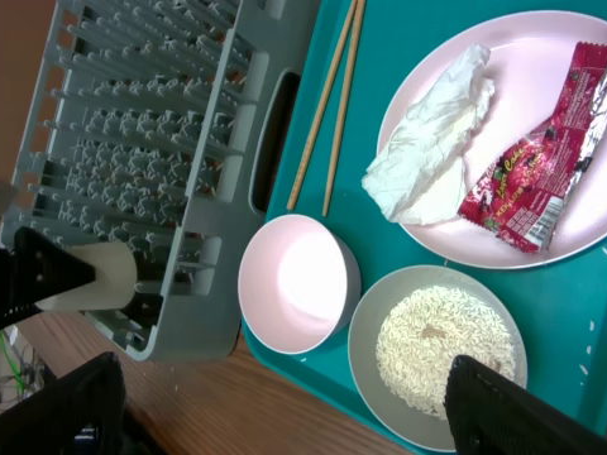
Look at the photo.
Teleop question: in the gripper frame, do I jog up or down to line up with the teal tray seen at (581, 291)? down
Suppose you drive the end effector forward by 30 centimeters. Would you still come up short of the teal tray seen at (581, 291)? no
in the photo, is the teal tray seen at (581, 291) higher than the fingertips yes
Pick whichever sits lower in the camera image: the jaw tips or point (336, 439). point (336, 439)
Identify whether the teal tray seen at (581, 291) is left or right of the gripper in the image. right
